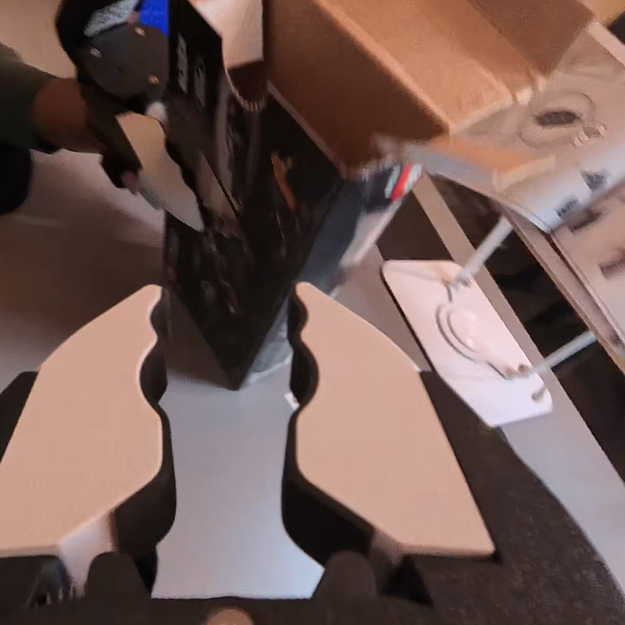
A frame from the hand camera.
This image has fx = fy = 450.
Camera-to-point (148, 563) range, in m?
0.283 m
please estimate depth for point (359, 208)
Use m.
0.223 m
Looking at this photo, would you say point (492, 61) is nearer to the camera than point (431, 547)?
no
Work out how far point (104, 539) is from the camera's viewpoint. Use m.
0.061 m
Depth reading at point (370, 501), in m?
0.070 m
